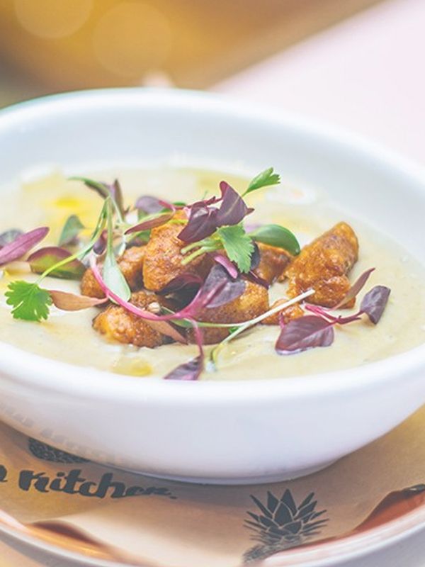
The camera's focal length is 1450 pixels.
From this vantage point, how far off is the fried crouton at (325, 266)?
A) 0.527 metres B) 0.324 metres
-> A)
